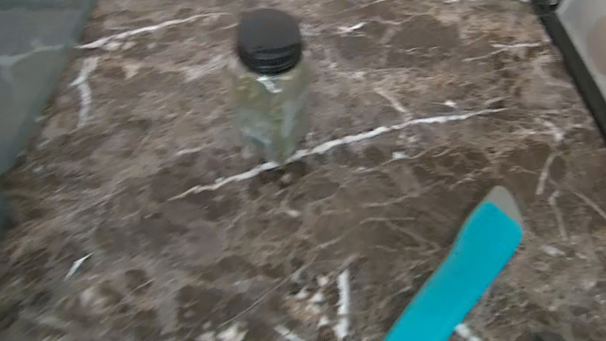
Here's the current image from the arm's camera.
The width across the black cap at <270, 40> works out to 1.5 in.
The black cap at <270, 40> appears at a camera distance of 10.5 in.
